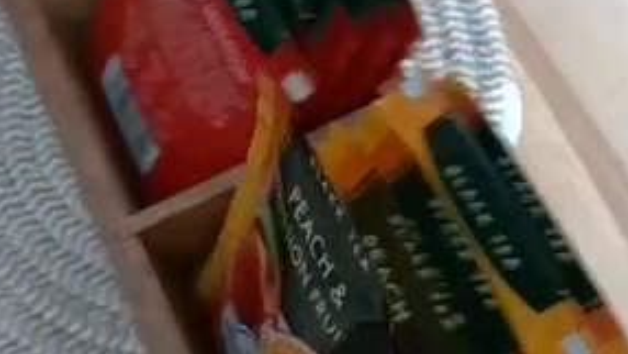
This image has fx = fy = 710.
Input: Which of point (264, 64) and point (367, 335) is the camera farther from?
Output: Point (264, 64)
Input: How far back from the lens is point (622, 260)? [millimetres] A rough figure will do.
Output: 205 mm
Input: Find the distance between point (242, 216) and the camera. [millimetres] A rough figure will do.
Output: 150 mm
Input: From the camera, how far is point (207, 170)? [millimetres] A rough figure will do.
Output: 167 mm
Input: Can you tell if point (198, 23) is closer to the camera than point (106, 84)?
Output: Yep
